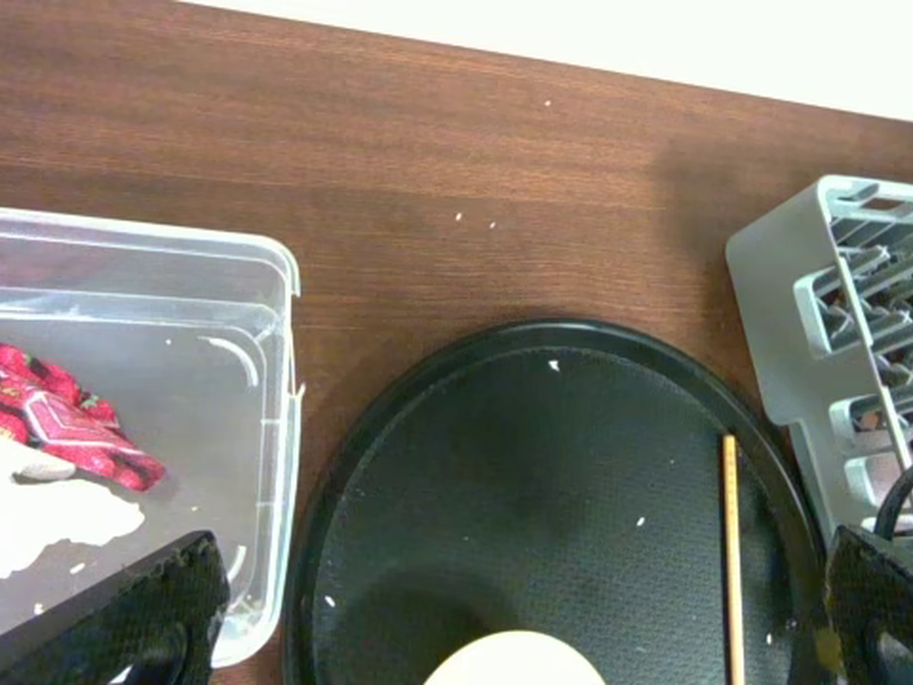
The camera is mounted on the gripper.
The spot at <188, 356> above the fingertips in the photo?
yes

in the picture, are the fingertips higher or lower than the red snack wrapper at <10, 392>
lower

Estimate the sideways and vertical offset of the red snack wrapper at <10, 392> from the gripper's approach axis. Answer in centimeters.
left by 25.4 cm / down by 8.1 cm

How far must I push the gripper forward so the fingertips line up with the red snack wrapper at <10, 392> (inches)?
7.3 in

